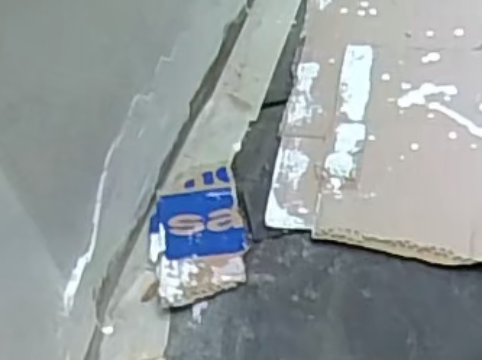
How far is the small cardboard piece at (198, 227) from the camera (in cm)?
63.6
